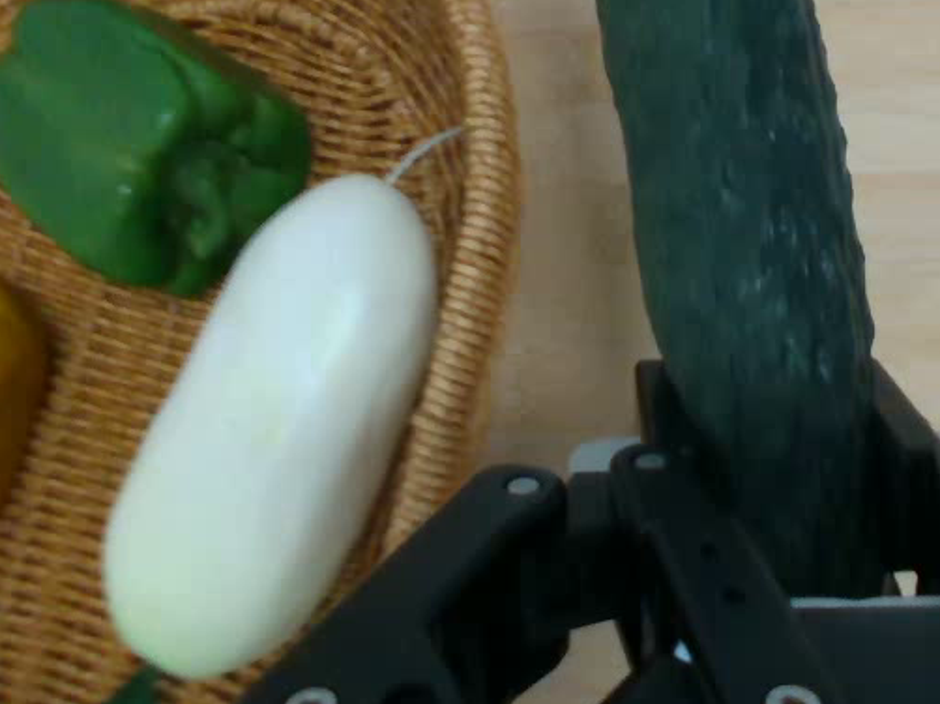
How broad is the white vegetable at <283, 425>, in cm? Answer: About 5.8 cm
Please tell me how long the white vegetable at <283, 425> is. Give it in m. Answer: About 0.153 m
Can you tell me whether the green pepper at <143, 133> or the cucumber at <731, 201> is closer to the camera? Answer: The cucumber
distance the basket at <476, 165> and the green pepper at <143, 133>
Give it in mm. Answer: About 91 mm
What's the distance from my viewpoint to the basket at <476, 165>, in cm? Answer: About 27.2 cm
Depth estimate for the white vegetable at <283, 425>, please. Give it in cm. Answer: About 28.1 cm
